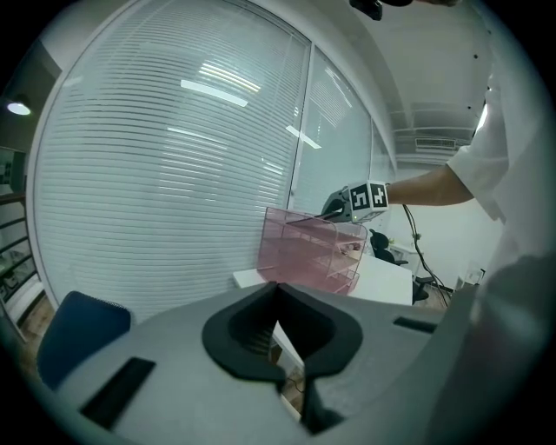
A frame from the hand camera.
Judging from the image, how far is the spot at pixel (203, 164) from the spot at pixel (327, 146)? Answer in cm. roughly 70.2 cm
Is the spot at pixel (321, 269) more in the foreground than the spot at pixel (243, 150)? yes
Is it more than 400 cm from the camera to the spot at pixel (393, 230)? no
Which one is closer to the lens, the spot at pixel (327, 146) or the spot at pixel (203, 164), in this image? the spot at pixel (203, 164)
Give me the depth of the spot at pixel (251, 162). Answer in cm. roughly 47.6 cm
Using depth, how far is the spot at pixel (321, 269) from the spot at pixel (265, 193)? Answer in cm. roughly 36.9 cm
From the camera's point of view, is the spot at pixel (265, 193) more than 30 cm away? yes
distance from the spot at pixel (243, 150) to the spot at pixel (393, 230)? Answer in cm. roughly 353.2 cm
